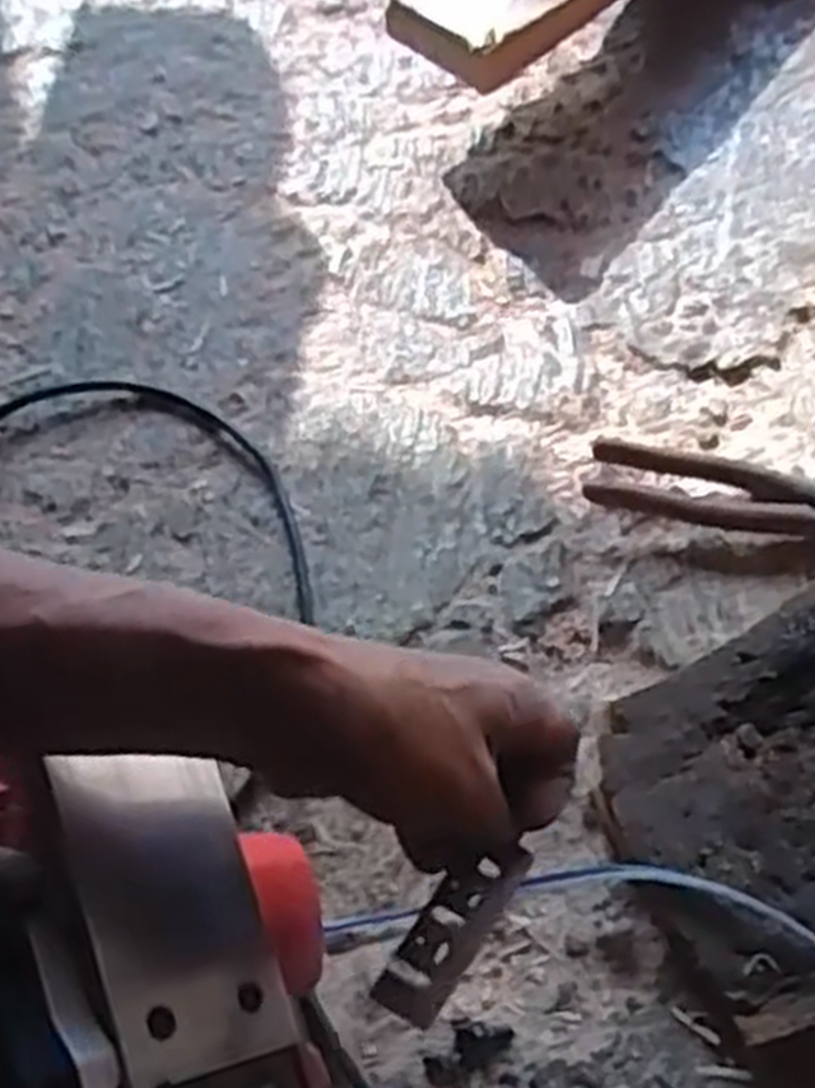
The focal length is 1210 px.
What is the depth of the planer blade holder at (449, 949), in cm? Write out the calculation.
Edge pixels: (515, 846), (399, 1019)
True size ≈ 7.6 cm
Apparent size = sqrt((515 - 399)^2 + (1019 - 846)^2) = 208 px
Distance = focal length * true size / apparent size = 1210 * 7.6 / 208 = 44.2 cm
